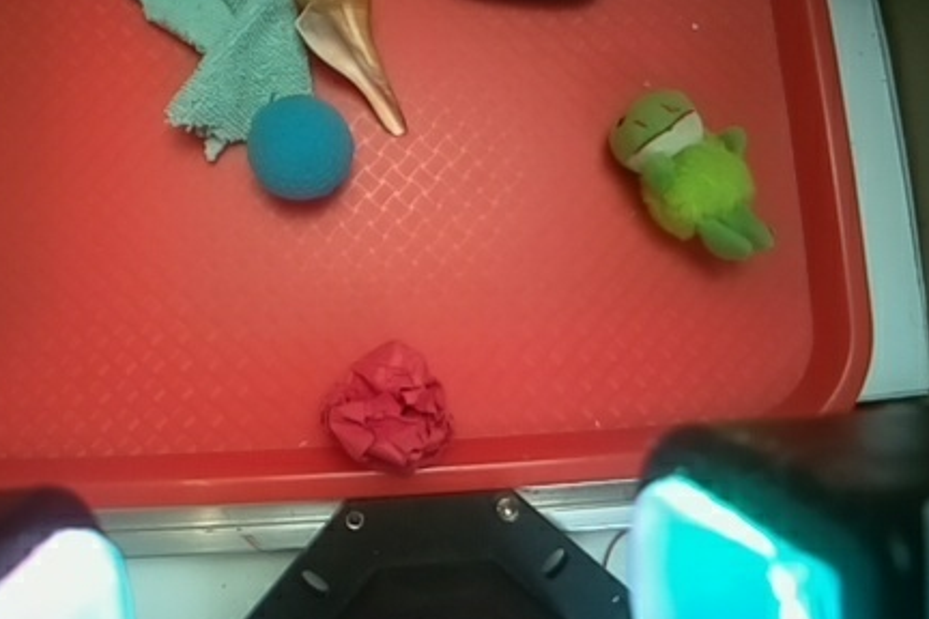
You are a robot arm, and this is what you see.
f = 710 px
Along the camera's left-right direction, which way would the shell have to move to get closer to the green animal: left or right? Right.
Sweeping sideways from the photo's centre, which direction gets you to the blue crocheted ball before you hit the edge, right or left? Left.
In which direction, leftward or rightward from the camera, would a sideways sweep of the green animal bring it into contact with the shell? Leftward.
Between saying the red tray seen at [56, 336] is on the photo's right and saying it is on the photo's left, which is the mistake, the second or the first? The first.
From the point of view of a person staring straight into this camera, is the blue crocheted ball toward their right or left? Right.
